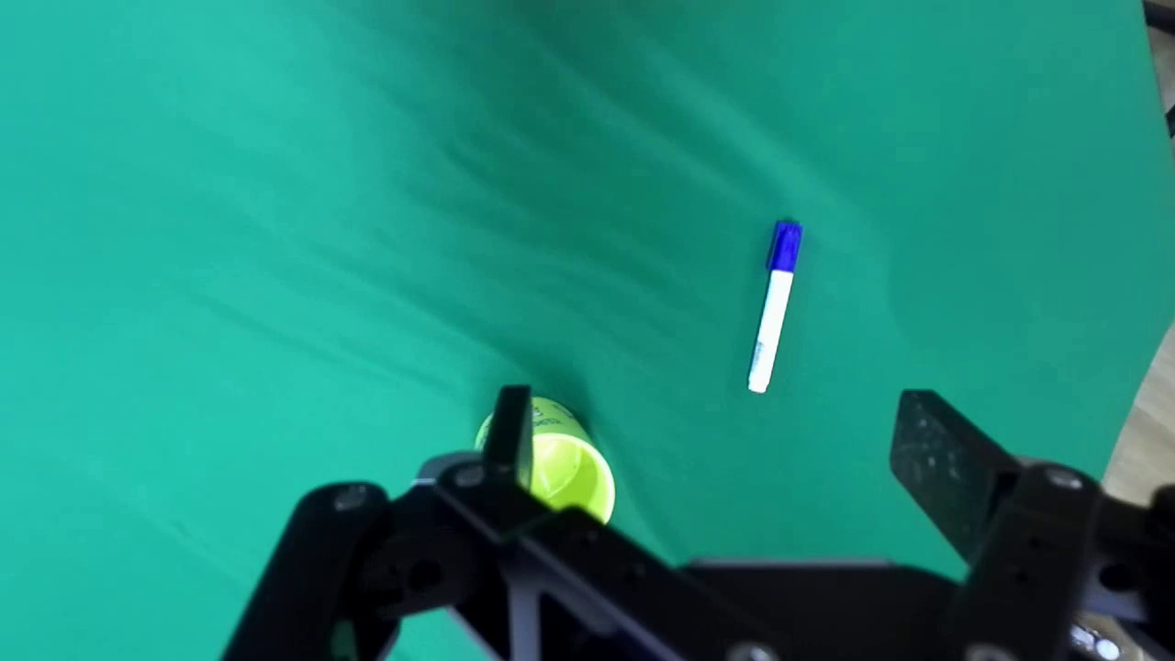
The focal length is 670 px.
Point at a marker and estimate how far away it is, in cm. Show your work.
Pixel: (776, 308)
Endpoints: (757, 393), (789, 221)
Apparent span = √((789 - 757)² + (393 - 221)²) = 175 px
Actual span ≈ 13.5 cm
Depth = focal length × actual span / apparent span = 670 × 13.5 / 175 = 51.7 cm
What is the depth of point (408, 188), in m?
0.46
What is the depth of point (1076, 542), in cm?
9.2
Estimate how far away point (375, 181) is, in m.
0.45
